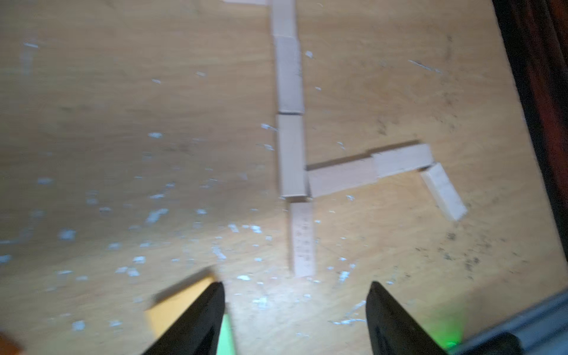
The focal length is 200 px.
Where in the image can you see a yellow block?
[181, 307]

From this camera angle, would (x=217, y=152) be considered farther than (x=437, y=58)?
No

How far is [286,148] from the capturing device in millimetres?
225

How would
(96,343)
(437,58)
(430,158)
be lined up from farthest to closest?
(437,58)
(430,158)
(96,343)

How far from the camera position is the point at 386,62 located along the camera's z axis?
0.279 metres

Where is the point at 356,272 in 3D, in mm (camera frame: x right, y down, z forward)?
(79, 104, 240)

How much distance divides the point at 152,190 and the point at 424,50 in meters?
0.400

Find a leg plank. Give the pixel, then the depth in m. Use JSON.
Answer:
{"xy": [302, 242], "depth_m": 0.218}

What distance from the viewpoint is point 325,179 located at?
0.760ft

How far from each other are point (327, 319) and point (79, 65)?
36.1 centimetres

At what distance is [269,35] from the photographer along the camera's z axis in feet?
0.805

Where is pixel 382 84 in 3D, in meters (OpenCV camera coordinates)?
(0.126, -0.123, 0.274)

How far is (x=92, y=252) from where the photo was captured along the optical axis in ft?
0.614

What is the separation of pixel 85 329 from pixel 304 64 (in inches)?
13.43

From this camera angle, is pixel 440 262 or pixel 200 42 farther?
pixel 440 262

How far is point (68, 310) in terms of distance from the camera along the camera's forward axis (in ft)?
0.589

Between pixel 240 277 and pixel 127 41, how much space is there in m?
0.263

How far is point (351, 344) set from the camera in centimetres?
23.0

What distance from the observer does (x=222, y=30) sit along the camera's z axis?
23.4 cm
